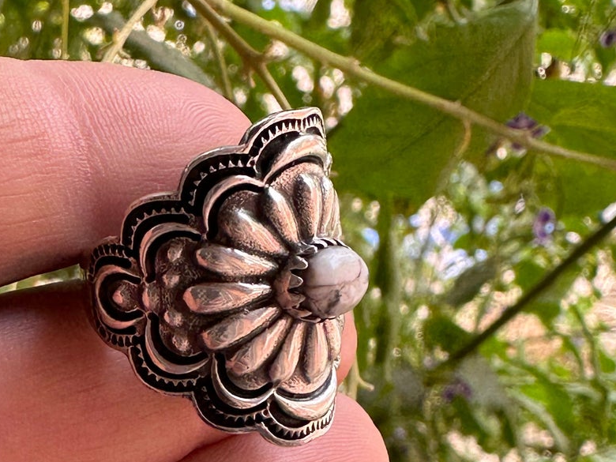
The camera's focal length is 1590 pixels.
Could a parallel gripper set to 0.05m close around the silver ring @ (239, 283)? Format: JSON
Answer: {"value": true}
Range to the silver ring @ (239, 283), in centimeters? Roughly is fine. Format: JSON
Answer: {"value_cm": 13}
